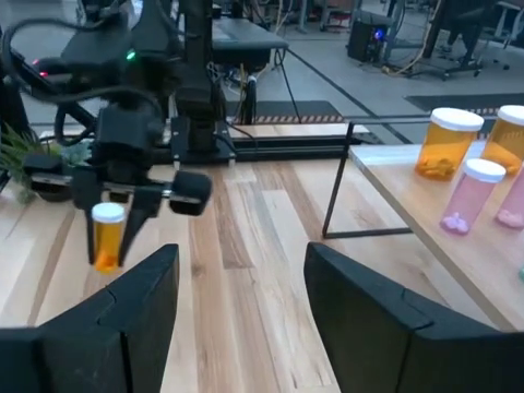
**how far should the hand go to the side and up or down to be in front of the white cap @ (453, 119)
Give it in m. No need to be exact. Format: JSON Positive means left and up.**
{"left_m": -0.23, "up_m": 0.01}

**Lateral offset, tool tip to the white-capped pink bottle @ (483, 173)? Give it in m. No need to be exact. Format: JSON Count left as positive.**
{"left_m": -0.20}

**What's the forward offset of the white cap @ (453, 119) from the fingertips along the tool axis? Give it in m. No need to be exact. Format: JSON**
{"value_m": 0.26}

